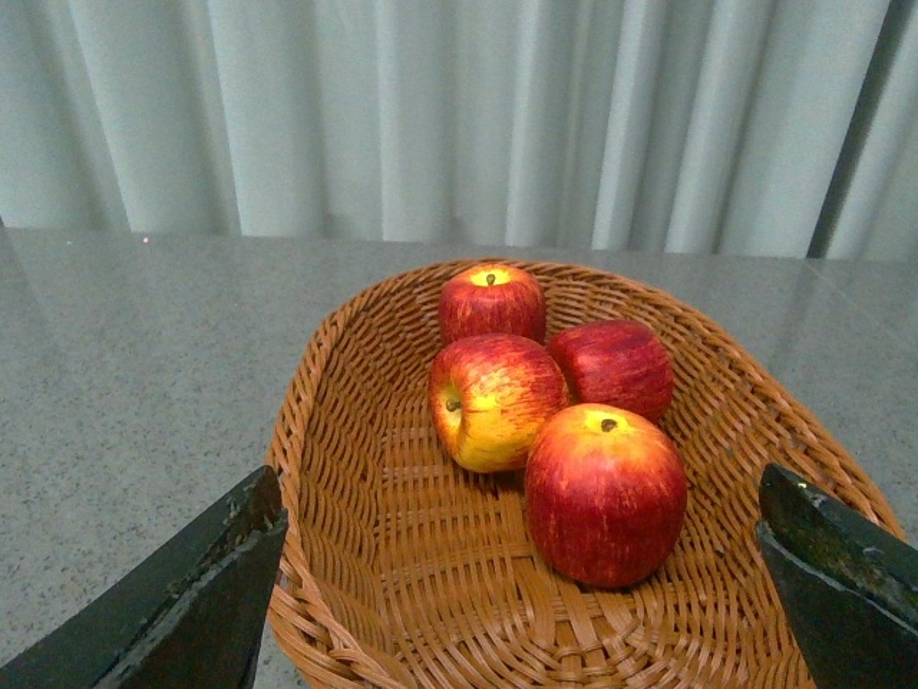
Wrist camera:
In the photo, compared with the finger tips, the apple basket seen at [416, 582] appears lower.
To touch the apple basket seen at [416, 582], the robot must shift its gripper 27 mm to the left, 137 mm down and 84 mm forward.
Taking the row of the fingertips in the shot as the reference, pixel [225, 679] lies below it.
